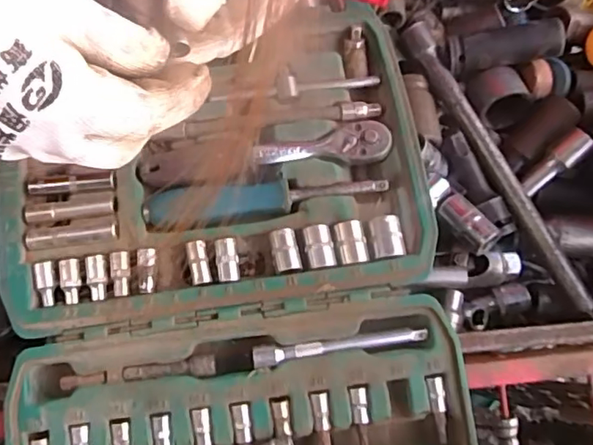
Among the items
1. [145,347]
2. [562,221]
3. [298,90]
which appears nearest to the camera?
[145,347]

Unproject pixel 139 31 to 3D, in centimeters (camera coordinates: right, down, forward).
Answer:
(-7.0, -8.5, 24.6)

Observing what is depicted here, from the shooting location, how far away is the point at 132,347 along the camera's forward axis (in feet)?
1.02

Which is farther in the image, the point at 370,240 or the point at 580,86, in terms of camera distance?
the point at 580,86

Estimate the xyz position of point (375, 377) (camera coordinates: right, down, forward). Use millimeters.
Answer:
(43, 86, 322)

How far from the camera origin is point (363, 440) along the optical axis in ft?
1.07

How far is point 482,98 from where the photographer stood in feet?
1.40

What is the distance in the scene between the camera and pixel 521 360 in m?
0.37

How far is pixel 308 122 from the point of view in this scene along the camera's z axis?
1.171 feet

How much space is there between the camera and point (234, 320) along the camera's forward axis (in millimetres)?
312

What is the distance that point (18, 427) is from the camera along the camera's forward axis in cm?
29.9

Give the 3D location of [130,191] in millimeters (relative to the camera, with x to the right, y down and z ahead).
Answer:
(-100, -19, 335)

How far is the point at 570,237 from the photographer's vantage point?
0.41 meters

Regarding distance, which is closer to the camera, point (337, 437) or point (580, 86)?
point (337, 437)

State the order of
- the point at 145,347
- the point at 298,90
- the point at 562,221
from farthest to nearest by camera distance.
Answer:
the point at 562,221 > the point at 298,90 > the point at 145,347

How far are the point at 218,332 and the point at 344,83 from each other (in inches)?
6.96

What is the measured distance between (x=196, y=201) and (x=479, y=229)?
18.8cm

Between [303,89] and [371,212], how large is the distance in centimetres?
9.1

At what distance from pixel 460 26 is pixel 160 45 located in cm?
28.1

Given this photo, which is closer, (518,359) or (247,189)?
(247,189)

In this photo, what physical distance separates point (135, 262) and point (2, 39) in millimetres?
156

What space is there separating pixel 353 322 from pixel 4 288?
0.644 feet

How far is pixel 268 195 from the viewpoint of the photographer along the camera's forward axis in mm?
338
